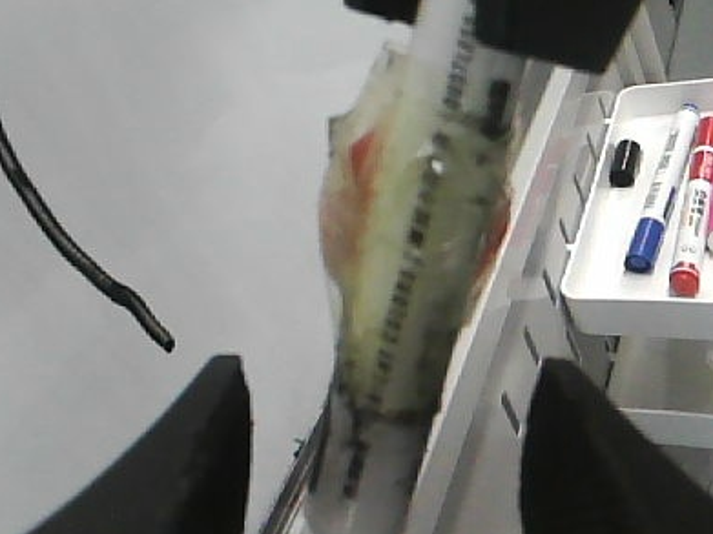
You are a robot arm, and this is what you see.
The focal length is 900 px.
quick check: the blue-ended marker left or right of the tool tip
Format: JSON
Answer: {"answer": "right"}
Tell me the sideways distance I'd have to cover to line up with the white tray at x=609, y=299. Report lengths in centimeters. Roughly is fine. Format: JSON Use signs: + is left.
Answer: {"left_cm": -12}
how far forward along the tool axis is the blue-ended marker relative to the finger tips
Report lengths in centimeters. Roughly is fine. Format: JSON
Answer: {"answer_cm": 39}
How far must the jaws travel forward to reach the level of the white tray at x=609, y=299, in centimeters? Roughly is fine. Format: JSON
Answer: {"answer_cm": 30}
